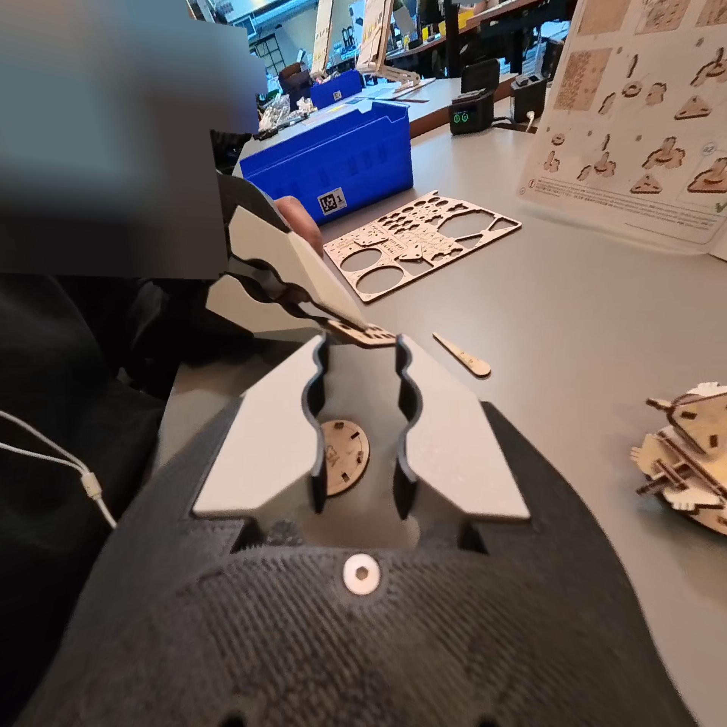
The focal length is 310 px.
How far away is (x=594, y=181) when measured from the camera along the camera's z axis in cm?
26.9

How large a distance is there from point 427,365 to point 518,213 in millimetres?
323

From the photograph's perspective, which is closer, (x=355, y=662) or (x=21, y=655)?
(x=355, y=662)

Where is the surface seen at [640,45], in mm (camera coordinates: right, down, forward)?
(201, -230, 221)

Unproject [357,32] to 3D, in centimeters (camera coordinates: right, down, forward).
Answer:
(-9.9, -522.0, 481.4)

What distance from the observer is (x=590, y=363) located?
192mm

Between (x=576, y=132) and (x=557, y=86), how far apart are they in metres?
0.047

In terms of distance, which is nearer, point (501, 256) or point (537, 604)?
point (537, 604)

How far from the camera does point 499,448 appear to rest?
77mm

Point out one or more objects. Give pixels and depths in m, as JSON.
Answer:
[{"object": "small wooden stick", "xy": [464, 356], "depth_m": 0.223}, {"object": "part-built wooden model", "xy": [684, 468], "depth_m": 0.122}, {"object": "cut-out wooden sheet", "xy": [417, 244], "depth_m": 0.360}]

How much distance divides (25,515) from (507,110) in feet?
2.892

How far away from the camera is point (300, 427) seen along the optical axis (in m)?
0.083

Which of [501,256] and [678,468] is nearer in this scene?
[678,468]

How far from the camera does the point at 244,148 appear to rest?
4.577 feet

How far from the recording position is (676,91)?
0.694 ft

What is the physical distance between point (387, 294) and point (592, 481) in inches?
8.90

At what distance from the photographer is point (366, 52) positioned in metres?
1.044

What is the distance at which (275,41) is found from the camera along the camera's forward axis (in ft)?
15.891
